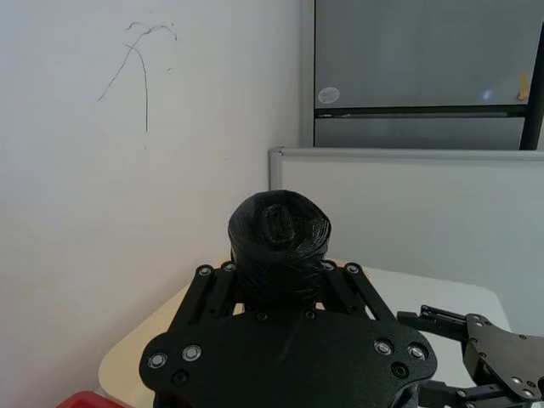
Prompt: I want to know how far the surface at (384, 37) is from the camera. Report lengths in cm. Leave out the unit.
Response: 92

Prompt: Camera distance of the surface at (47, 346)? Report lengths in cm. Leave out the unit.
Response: 36

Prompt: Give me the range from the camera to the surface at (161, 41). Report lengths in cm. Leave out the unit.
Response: 48

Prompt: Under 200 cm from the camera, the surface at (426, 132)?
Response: Yep

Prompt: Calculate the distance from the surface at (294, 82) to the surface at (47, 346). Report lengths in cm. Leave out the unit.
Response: 86

